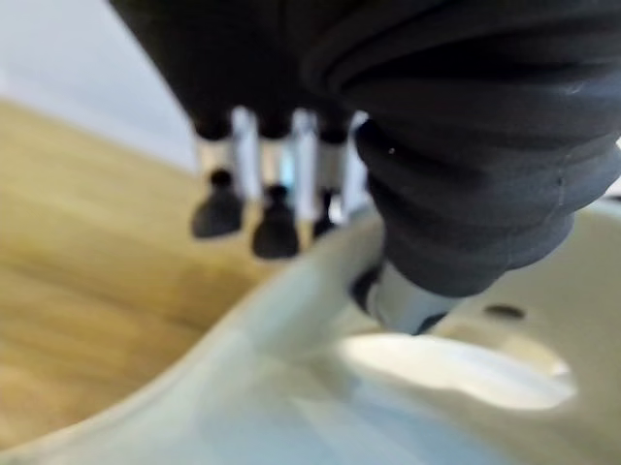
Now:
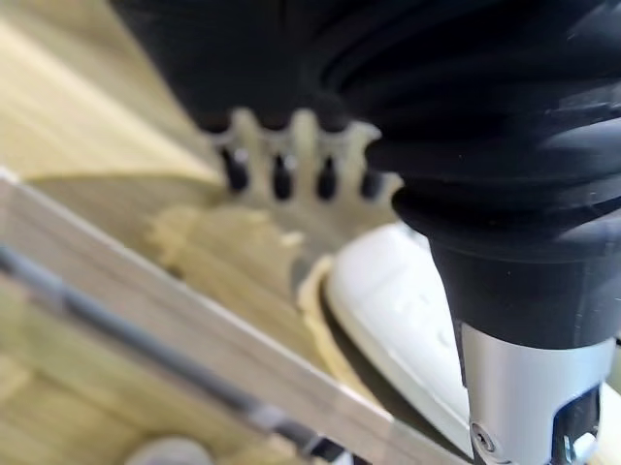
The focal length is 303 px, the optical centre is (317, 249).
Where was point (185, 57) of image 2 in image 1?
on the gripper
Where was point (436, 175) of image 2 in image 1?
on the gripper
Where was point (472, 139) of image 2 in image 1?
on the gripper
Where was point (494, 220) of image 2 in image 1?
on the gripper
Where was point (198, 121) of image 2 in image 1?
on the gripper
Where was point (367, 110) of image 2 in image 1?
on the gripper
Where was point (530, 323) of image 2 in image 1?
on the gripper
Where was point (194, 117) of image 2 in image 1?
on the gripper
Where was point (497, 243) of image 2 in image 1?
on the gripper
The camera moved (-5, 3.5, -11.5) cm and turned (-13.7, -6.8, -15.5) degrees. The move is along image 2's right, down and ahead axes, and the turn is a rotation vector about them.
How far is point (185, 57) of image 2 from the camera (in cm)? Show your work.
Same point in image 1: it moves with the camera, so can't triangulate
Depth by eye ≈ 8.6 cm
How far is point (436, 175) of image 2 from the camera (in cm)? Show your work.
Same point in image 1: it moves with the camera, so can't triangulate
Depth by eye ≈ 6.9 cm
